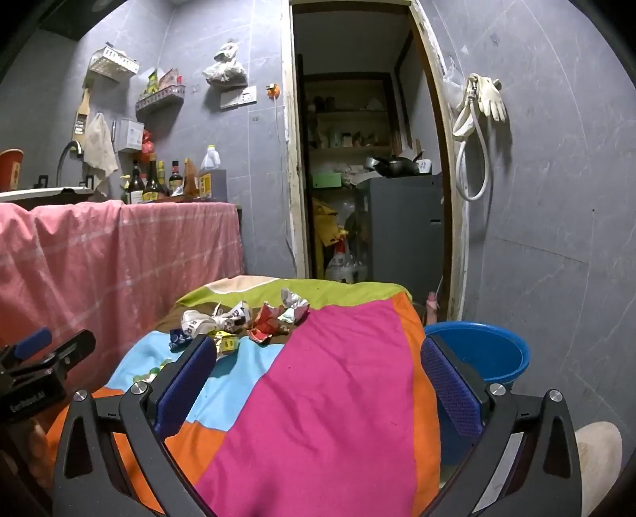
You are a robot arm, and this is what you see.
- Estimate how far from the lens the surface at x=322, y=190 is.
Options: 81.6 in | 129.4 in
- 81.6 in
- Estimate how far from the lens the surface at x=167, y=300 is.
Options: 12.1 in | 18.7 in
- 18.7 in
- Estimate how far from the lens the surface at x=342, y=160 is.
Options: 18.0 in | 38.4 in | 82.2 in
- 82.2 in
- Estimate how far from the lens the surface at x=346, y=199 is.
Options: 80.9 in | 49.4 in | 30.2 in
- 80.9 in
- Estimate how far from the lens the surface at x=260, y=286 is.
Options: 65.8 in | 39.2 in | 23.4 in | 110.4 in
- 23.4 in
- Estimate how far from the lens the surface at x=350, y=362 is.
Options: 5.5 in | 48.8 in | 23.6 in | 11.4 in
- 11.4 in
